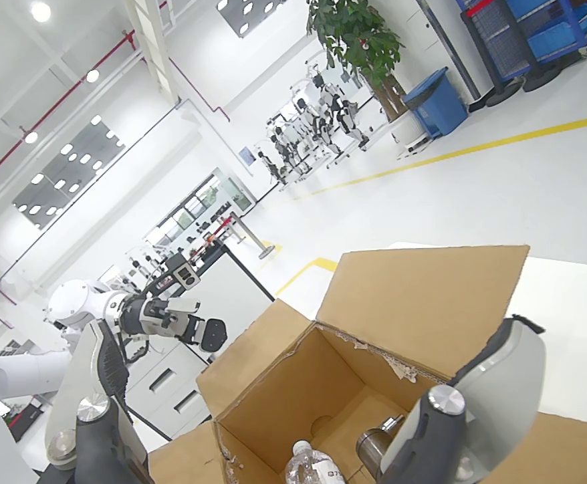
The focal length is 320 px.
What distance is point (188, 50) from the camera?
19.484ft

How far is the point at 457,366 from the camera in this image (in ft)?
0.86

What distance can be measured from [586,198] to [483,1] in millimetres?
1955

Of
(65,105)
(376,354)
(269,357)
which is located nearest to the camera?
(376,354)

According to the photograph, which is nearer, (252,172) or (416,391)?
(416,391)

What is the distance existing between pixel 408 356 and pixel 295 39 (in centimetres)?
702.5

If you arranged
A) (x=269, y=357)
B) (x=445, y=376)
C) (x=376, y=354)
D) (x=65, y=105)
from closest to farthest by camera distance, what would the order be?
(x=445, y=376) < (x=376, y=354) < (x=269, y=357) < (x=65, y=105)

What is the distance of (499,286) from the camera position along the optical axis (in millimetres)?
271

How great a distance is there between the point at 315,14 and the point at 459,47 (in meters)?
1.22

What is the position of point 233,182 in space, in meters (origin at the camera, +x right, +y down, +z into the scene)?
(-1.080, -1.033, 6.146)

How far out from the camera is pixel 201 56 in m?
5.99

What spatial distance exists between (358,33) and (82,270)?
5390mm

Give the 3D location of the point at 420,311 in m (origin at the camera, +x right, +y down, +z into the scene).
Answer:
(0.129, 0.073, 0.332)

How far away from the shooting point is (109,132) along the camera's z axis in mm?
5733

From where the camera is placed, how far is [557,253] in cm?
138.2

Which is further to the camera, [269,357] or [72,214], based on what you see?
[72,214]

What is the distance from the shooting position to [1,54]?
3944 millimetres

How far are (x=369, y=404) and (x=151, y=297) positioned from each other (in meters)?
0.39

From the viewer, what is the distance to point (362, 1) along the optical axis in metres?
2.90

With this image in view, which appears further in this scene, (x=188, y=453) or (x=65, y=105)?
(x=65, y=105)

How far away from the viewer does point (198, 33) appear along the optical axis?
5948 mm

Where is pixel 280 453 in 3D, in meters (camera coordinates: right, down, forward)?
(-0.018, 0.337, 0.484)

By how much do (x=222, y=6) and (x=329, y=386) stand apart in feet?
23.16
